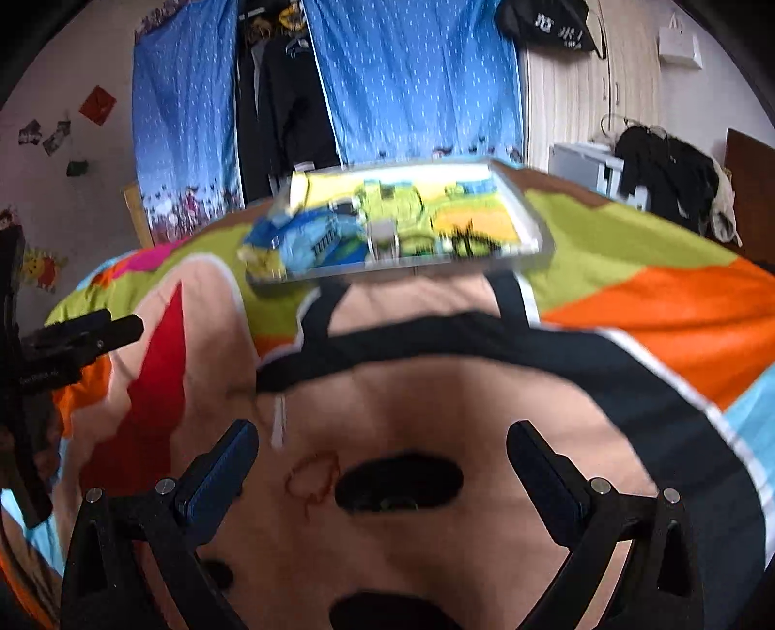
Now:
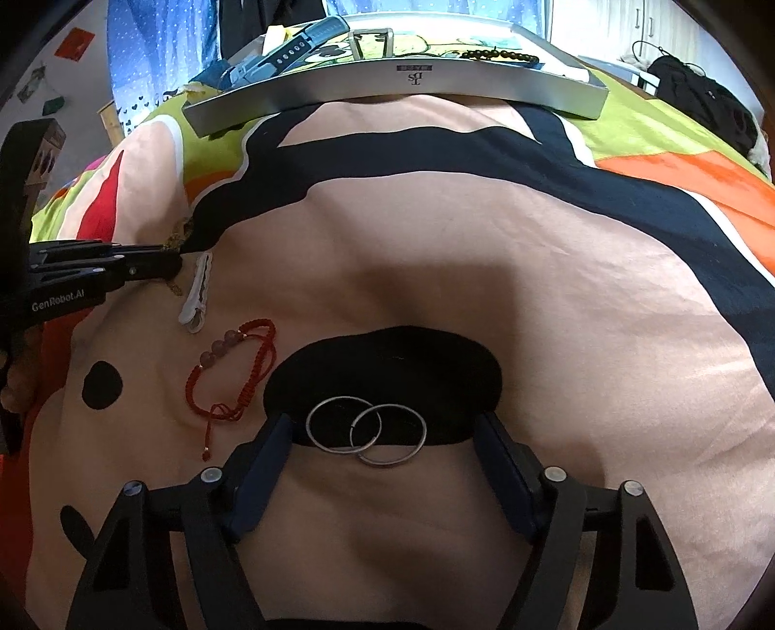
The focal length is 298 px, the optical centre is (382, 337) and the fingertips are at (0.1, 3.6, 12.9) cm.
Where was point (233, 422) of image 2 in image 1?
[319, 504]
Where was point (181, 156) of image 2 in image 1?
[243, 310]
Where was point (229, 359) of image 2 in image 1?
[310, 469]
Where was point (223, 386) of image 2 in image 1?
[309, 484]
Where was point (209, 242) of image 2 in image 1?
[280, 388]
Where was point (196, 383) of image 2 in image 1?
[290, 482]
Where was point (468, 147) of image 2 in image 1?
[451, 329]
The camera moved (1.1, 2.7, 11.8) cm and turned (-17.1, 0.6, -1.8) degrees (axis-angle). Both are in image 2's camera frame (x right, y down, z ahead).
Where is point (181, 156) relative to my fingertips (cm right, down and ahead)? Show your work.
Same point in image 1: (243, 310)
Lens distortion: too large to triangulate
Depth by eye: about 17.8 cm
Right of the camera: about -17.4 cm
Down from the camera: about -15.7 cm
Offset = (right, down, depth) - fingertips = (-17.4, -15.7, 17.8) - (0.1, 3.6, 12.9) = (-17.5, -19.3, 4.9) cm
Is that point where the fingertips would close? no
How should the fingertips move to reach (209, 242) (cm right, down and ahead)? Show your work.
Same point in image 1: (280, 388)
Lens distortion: too large to triangulate
Depth by eye: about 16.7 cm
Right of the camera: about -11.5 cm
Down from the camera: about -6.4 cm
Offset = (right, down, depth) - fingertips = (-11.5, -6.4, 16.7) - (0.1, 3.6, 12.9) = (-11.6, -10.0, 3.8) cm
Is that point where the fingertips would close? no
